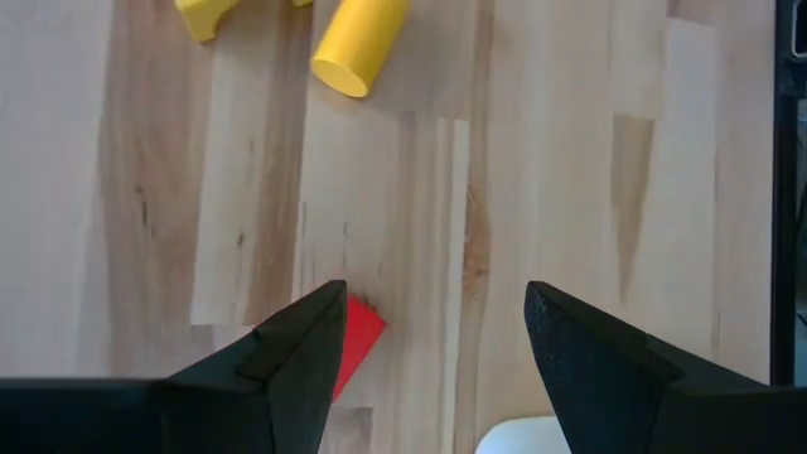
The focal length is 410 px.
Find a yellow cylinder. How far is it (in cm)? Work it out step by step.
Pixel: (354, 48)
Opposite edges: (330, 24), (388, 53)
Apparent size = √((388 − 330)² + (53 − 24)²) = 65 px
Real size ≈ 2.8 cm
Distance = focal length × real size ÷ apparent size = 410 × 2.8 ÷ 65 = 17.7 cm
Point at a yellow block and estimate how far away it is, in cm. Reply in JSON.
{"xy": [203, 18], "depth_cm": 17.4}
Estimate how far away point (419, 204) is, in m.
0.212
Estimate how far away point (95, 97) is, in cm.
17.5
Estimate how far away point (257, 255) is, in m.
0.191
